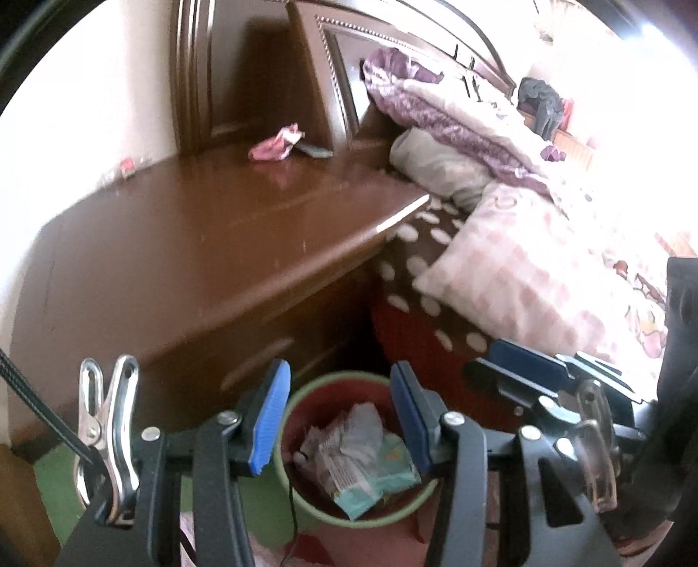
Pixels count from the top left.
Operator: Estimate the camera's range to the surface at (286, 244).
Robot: About 18.9 centimetres
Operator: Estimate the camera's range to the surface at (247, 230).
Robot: About 19.8 centimetres
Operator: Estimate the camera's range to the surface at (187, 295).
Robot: About 14.7 centimetres
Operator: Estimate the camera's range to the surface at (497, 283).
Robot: About 23.9 centimetres
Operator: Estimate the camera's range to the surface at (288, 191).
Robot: About 25.1 centimetres
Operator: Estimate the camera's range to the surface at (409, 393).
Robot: About 9.4 centimetres
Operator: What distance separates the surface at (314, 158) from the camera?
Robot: About 33.3 centimetres
